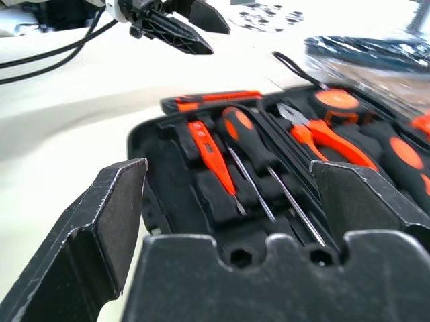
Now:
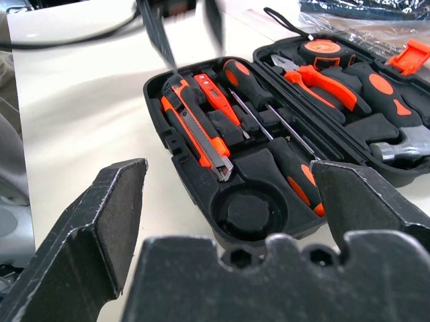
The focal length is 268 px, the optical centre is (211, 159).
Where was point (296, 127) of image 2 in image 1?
[302, 202]
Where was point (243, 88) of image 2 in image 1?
[243, 145]
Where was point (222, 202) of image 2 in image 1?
hidden
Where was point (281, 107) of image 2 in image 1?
[286, 173]
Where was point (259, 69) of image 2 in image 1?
[263, 121]
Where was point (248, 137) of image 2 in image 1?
[243, 211]
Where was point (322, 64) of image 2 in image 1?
[336, 120]
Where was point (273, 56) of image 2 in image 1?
[279, 105]
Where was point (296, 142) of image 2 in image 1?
[300, 221]
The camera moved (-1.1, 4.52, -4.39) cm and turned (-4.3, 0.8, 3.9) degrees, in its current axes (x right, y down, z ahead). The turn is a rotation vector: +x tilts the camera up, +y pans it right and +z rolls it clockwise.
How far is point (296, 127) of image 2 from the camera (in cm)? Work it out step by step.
Same point in image 1: (302, 202)
Lens distortion: small
Without the rotation = (302, 202) rotated by (4.3, -0.8, -3.9) degrees = (299, 175)
Disparity in y = 175 − 127 = 48 px
Pixels from centre = 175 − 159 = 16 px
Depth = (focal length × move down − pixels from centre × move ahead) ÷ disparity = (268 × 4.52 − 16 × (-4.39)) ÷ 48 = (1211.36 − (-70.24)) ÷ 48 = 1281.6 ÷ 48 = 26.7 cm
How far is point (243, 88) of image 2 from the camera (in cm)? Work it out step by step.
Same point in image 1: (243, 145)
Lens distortion: small
Without the rotation = (243, 145) rotated by (4.3, -0.8, -3.9) degrees = (238, 123)
Disparity in y = 123 − 88 = 35 px
Pixels from centre = 123 − 159 = -36 px
Depth = (focal length × move down − pixels from centre × move ahead) ÷ disparity = (268 × 4.52 − (-36) × (-4.39)) ÷ 35 = (1211.36 − 158.04) ÷ 35 = 1053.32 ÷ 35 = 30.1 cm
